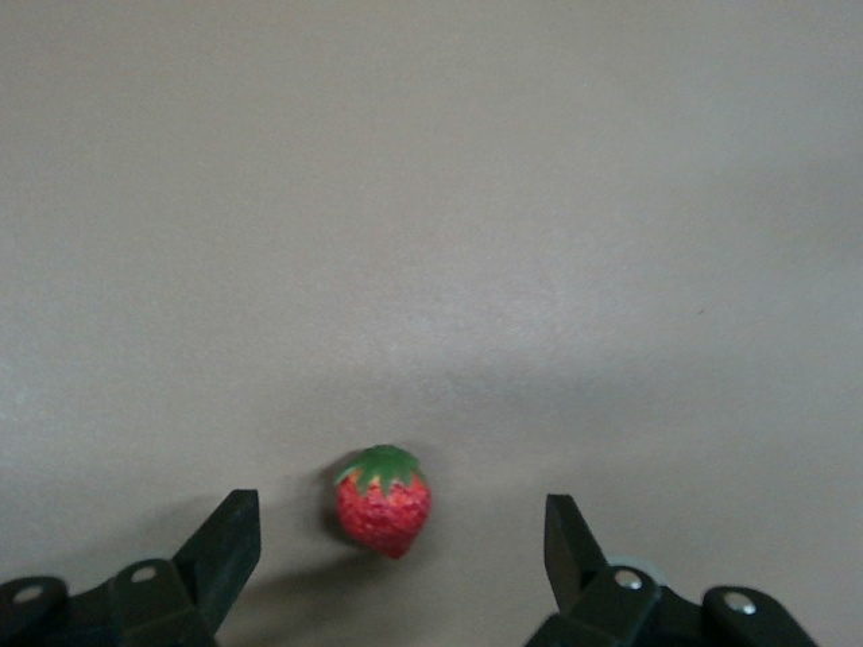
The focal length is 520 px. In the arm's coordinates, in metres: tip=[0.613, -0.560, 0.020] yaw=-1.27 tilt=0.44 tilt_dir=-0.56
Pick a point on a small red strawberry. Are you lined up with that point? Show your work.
Small red strawberry: pixel (384, 498)
Spot straight below the gripper: (402, 526)
Error right in the picture ≈ -0.007 m
Error up in the picture ≈ 0.009 m
Picture right, in the arm's axes = (cos(yaw), sin(yaw)) = (cos(-1.27), sin(-1.27)) = (0.296, -0.955)
Picture up, in the arm's axes = (-sin(yaw), cos(yaw)) = (0.955, 0.296)
Move = error right * picture right + error up * picture up = -0.007 * (0.296, -0.955) + 0.009 * (0.955, 0.296) = (0.007, 0.009) m
New position = tip + move = (0.613, -0.560) + (0.007, 0.009) = (0.620, -0.551) m
Length of the move = sqrt(0.007^2 + 0.009^2) = 0.011 m
Lined up (within 0.02 m)? 0.011 < 0.02, so yes
